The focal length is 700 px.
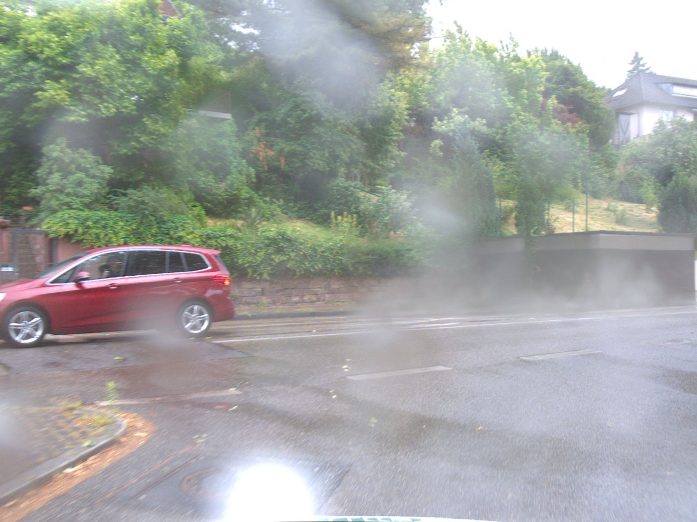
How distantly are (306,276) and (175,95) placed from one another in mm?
6689

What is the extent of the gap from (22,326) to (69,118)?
34.2 feet

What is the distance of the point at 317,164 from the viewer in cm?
2682

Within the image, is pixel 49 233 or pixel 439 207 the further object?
pixel 439 207

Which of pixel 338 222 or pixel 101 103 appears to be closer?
pixel 101 103

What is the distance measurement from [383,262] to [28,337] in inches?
564

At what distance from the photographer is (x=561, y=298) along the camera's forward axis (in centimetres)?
2546

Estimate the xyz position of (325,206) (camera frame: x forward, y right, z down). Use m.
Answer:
(28.17, -0.93, -2.08)

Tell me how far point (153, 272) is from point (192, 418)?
20.4ft

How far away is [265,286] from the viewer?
71.2ft

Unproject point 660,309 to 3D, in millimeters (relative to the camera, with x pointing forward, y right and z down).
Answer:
(18291, 8014, 1182)

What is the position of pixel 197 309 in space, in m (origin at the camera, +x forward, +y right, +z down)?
(12.30, -2.65, 0.82)

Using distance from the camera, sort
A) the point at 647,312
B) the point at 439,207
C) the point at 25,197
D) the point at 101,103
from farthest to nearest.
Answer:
the point at 439,207 > the point at 25,197 > the point at 101,103 > the point at 647,312

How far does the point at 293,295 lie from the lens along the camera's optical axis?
22.2 metres

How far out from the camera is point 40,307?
11039mm

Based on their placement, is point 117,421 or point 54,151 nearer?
point 117,421

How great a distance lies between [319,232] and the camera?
26.0 m

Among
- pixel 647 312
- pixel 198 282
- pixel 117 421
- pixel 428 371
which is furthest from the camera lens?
pixel 647 312

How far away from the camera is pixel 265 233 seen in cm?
2150

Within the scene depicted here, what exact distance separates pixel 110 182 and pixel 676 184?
86.1ft

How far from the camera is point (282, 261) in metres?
21.7

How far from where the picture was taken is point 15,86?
64.5 ft

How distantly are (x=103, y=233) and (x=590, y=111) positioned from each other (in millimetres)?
43382
